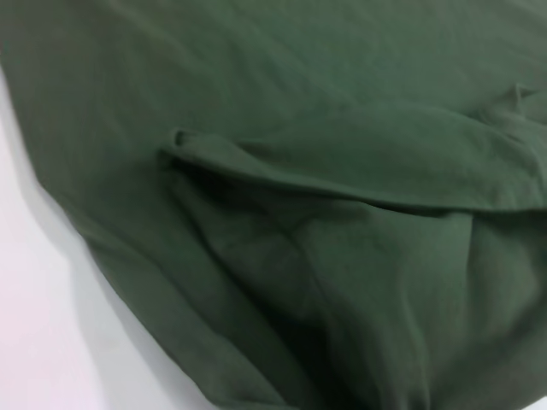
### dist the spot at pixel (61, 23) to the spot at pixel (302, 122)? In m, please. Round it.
Straight line: 0.13 m.

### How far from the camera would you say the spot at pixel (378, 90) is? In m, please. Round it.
0.30 m or so.

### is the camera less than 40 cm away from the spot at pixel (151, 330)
Yep

